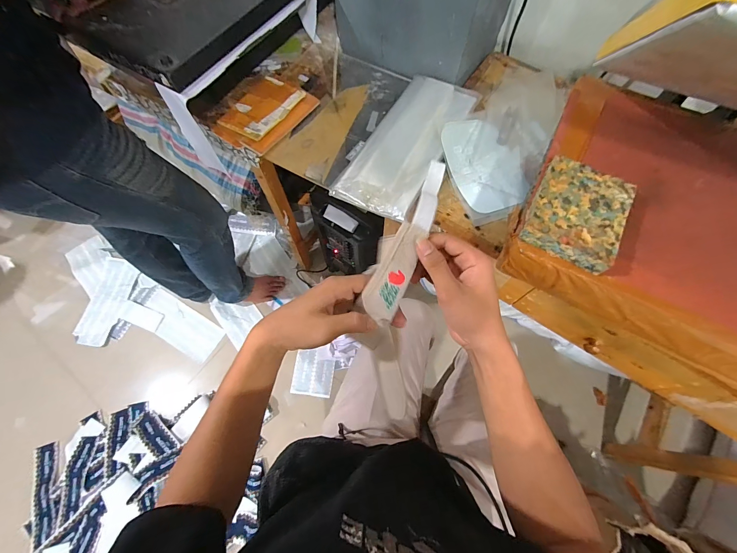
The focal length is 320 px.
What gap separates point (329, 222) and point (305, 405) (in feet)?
2.196

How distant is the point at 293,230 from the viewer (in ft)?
3.561

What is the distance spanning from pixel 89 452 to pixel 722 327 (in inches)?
63.72

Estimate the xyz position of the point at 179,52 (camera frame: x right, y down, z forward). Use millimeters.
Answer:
(-318, -377, 534)

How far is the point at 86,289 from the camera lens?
4.373ft

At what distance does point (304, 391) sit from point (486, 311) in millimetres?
998

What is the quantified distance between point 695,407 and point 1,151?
125.5 centimetres

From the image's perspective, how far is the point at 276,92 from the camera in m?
0.685

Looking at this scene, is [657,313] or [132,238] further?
[132,238]

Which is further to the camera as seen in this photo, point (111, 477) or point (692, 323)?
point (111, 477)

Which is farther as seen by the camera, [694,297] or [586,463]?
[586,463]

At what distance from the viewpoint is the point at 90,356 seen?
1200 millimetres

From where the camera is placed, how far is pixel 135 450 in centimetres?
104.6

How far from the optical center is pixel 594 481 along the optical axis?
106.5cm

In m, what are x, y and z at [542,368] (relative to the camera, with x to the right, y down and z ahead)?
(0.713, 0.377, 1.302)

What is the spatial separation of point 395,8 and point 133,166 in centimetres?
62.5

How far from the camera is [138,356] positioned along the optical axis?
4.159 ft

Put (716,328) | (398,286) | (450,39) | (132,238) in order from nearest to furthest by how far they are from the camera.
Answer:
(398,286) < (716,328) < (450,39) < (132,238)

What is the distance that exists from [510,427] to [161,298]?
1416mm

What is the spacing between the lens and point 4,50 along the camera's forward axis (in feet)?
1.498

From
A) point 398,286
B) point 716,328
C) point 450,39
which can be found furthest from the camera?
point 450,39

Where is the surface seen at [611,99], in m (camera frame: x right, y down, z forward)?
(0.398, -0.289, 0.521)

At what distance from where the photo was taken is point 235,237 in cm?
142.3
